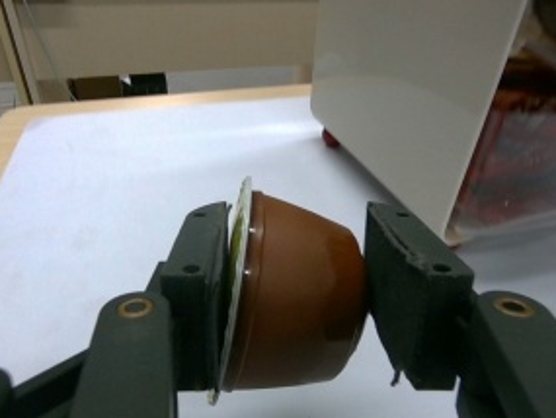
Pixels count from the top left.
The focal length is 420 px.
(1) How far does the brown cup @ (293, 301) lie from the point of view of this shot (centimetres)?
Solution: 8.6 cm
(2) How far does pixel (315, 129) lie from the point of view of this shot (centimetres)?
Solution: 33.7 cm
(3) How far does pixel (469, 10) lie from the point of view of this shot (centimetres)?
Solution: 15.9 cm
(4) How far does pixel (375, 110) lie from the point of view of this shot (centimetres)?
Solution: 22.9 cm
